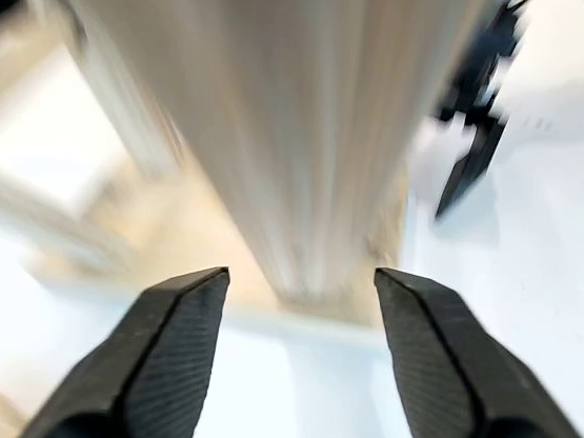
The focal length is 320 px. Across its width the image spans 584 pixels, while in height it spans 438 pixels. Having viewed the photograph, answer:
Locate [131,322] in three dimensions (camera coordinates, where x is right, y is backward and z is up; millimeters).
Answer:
(-32, -63, -21)

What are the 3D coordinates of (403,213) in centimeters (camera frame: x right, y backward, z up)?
(8.4, -23.9, 0.4)

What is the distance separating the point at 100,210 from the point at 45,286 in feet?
0.228

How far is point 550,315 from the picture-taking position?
0.590ft

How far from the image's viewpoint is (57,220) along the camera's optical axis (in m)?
0.173

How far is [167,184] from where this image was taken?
0.276 metres

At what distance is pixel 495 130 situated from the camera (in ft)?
0.732

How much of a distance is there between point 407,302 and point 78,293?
23.2 centimetres

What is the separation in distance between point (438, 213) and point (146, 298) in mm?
205

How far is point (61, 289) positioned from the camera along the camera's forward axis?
22.5cm

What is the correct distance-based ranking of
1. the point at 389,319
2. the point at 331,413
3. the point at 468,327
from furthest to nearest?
the point at 331,413, the point at 389,319, the point at 468,327

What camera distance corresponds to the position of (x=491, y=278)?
201 millimetres

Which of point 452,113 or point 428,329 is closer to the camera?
point 428,329

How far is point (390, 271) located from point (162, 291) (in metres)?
0.060

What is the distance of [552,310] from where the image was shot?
181mm

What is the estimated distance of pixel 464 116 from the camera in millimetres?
233

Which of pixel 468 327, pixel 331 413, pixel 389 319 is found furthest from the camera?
pixel 331 413

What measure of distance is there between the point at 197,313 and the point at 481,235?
21.6cm

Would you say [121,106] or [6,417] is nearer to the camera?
[6,417]

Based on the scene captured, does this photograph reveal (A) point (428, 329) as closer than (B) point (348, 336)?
Yes

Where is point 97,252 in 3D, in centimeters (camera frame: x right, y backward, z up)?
(-12.4, -20.5, -2.2)

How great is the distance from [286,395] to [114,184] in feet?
0.748

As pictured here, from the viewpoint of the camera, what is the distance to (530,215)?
22.8 centimetres
